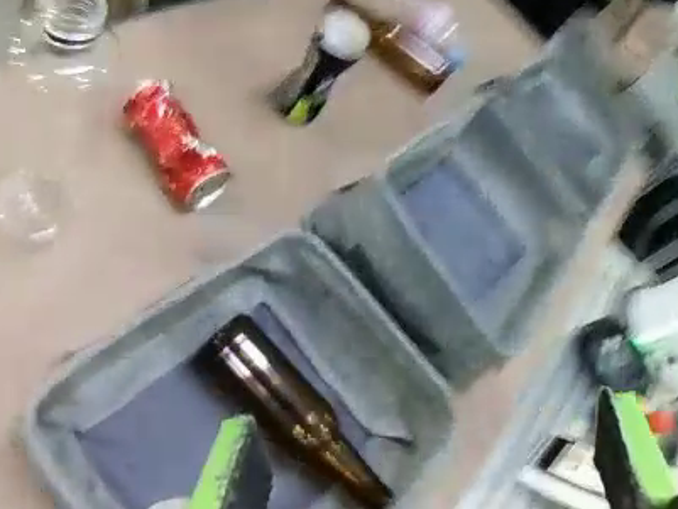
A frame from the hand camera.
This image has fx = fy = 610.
> In this photo, does the surface at (497, 257) lie less than 100 centimeters from the point the shot was taken from? Return a boolean.
True
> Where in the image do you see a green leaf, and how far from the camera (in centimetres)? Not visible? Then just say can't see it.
can't see it
> For this image, is the red can less than 25 centimeters away from the camera? Return a boolean. Not visible? Then just say can't see it.
False.
